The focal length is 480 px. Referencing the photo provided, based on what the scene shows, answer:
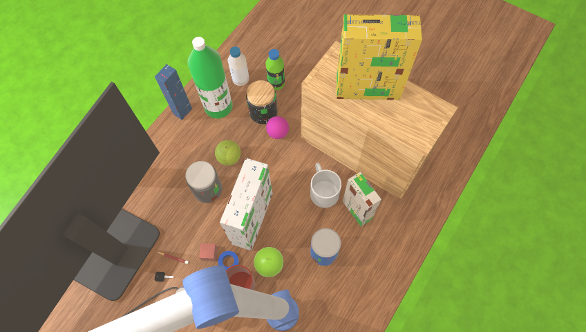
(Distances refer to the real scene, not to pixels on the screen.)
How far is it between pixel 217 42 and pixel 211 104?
4.190ft

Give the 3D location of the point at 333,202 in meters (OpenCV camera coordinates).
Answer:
(0.111, 0.099, 1.301)

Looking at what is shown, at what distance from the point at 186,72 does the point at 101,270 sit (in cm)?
142.6

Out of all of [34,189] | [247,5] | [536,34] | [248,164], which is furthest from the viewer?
[247,5]

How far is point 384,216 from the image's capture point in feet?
4.308

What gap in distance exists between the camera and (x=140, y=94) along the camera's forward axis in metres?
2.416

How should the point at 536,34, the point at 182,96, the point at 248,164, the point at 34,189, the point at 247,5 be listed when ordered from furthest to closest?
the point at 247,5 > the point at 536,34 > the point at 182,96 > the point at 248,164 > the point at 34,189

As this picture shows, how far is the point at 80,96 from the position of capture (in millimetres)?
2416

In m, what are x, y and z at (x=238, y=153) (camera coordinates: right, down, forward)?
(-0.153, -0.036, 1.343)

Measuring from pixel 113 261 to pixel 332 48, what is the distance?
0.780 metres

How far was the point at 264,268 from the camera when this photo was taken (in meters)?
1.198

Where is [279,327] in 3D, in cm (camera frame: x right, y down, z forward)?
(-3.3, 39.7, 117.0)

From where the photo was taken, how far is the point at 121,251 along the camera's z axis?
1249mm

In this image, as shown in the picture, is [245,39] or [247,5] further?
[247,5]

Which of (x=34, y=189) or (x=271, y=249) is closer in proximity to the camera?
(x=34, y=189)

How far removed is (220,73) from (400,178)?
54.8 cm

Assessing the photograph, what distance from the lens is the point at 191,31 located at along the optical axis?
2567 mm

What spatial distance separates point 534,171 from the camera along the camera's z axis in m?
2.217

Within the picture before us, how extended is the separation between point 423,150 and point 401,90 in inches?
5.74

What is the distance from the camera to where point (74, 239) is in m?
1.023

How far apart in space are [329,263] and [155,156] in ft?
1.764

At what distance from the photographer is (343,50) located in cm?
95.7
